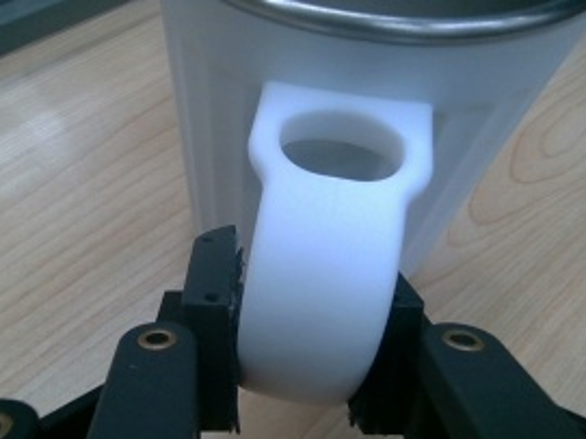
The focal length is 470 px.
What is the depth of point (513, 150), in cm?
19.5
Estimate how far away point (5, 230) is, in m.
0.171
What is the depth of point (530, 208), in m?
0.178
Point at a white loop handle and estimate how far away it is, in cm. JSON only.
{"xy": [329, 221], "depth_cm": 7.1}
